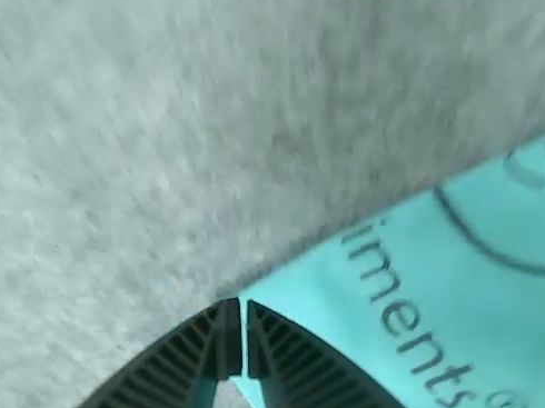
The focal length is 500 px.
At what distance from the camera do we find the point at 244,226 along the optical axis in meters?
0.196

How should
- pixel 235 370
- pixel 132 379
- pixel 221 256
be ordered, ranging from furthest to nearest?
1. pixel 221 256
2. pixel 235 370
3. pixel 132 379

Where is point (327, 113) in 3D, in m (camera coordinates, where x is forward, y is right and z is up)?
(0.186, 0.020, 0.033)

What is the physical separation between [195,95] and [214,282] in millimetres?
75

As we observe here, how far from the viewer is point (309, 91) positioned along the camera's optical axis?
188mm

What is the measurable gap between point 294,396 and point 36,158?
173 mm

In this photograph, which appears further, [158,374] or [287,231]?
[287,231]

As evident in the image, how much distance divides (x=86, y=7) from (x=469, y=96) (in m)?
0.155

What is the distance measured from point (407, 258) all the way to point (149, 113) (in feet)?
0.379

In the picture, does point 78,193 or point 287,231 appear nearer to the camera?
point 287,231

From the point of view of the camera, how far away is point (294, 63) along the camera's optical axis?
18.9 cm

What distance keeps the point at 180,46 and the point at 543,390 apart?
0.181 meters

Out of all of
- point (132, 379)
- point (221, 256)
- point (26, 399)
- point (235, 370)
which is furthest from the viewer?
point (26, 399)

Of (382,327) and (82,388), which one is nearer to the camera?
(382,327)

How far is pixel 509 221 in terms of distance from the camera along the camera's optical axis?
0.170m

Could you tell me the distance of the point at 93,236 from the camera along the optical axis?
213 mm

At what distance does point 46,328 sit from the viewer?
21.9cm

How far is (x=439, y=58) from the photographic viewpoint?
0.577 ft

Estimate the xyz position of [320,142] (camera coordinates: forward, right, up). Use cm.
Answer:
(18.7, 1.8, 2.3)

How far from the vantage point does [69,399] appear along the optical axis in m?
0.217

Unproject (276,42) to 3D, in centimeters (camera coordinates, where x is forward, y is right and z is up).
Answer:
(19.1, 0.1, 6.0)

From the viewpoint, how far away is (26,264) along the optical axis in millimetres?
222

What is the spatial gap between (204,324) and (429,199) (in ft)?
0.319
